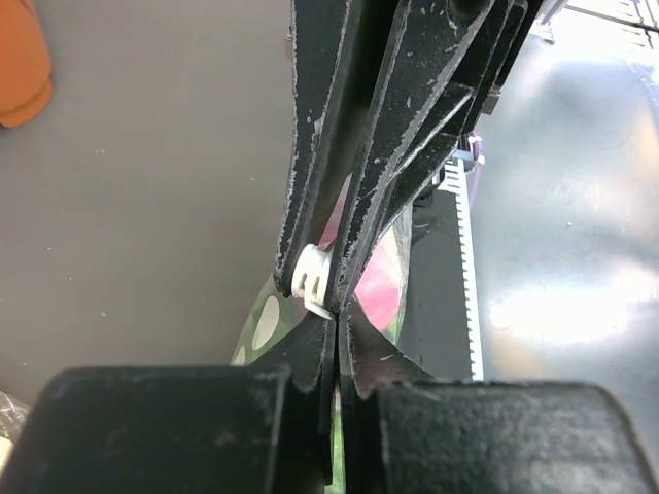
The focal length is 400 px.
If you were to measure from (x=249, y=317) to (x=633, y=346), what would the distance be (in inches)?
17.11

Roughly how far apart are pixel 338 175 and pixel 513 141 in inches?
20.12

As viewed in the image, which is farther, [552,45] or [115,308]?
[552,45]

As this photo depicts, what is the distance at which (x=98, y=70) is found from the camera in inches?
17.26

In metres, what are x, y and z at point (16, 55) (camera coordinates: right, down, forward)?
(-0.274, -0.166, 0.343)

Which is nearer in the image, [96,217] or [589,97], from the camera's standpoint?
[96,217]

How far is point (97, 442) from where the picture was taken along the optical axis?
0.03 meters

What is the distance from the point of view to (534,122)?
56.2 centimetres

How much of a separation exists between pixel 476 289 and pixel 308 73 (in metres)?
0.39

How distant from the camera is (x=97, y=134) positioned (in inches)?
16.13

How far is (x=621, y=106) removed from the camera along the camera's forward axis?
0.62 m

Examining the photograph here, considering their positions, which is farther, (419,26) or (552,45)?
(552,45)

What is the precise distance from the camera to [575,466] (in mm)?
30

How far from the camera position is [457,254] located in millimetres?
447

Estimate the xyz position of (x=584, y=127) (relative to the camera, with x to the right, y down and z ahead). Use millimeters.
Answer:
(365, -176, 582)

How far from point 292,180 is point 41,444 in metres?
0.08

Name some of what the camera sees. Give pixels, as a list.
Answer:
- pink onion (380, 276)

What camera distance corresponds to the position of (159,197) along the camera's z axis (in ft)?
1.31
